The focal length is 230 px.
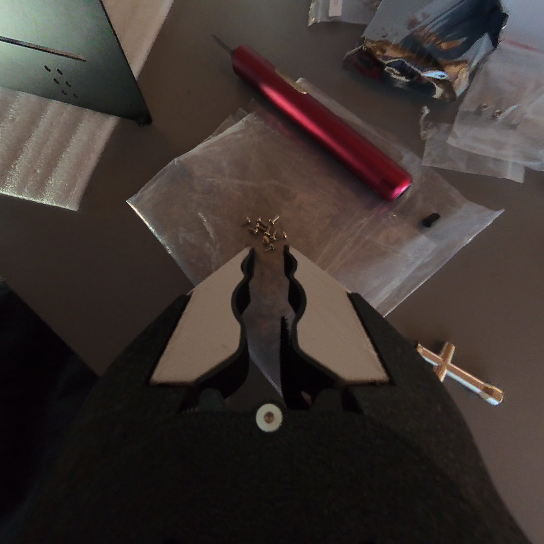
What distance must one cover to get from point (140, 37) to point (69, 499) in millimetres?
311

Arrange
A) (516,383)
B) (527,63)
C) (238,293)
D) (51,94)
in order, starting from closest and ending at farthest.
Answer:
(238,293) → (516,383) → (527,63) → (51,94)

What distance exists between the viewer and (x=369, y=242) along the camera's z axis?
0.151 metres

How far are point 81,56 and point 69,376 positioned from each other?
22.3cm

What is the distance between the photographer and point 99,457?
49 millimetres

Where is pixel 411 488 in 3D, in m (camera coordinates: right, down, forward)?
(0.025, 0.039, 0.042)

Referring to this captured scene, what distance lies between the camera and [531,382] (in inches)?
4.99

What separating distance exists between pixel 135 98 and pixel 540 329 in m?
0.306

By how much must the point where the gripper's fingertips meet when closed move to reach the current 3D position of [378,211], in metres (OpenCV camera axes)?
(0.073, -0.026, 0.003)

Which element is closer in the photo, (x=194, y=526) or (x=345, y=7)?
(x=194, y=526)

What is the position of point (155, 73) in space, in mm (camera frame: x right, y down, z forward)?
(-100, -171, 197)

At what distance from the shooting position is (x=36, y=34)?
14.9cm

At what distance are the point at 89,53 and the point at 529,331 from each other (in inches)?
12.69

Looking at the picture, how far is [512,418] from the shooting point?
124 millimetres

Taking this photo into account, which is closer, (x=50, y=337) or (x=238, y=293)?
(x=238, y=293)

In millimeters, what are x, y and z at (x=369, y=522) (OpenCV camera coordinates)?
(16, 42, 38)

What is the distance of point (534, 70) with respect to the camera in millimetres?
151

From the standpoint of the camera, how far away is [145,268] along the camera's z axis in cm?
16.1

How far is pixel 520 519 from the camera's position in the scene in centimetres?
11.5

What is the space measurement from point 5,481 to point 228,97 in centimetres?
31.7

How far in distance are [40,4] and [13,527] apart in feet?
1.081

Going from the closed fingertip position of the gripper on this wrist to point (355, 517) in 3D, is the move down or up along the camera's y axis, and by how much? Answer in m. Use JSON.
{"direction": "down", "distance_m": 0.057}

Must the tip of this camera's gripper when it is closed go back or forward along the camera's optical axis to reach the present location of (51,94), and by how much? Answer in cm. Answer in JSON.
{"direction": "forward", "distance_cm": 3.6}

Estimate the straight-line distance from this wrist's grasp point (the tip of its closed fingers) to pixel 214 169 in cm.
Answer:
7.8

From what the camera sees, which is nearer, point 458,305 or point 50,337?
point 458,305

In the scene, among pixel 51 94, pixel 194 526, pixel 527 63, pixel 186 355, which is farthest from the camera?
pixel 51 94

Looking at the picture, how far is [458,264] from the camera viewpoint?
143 mm
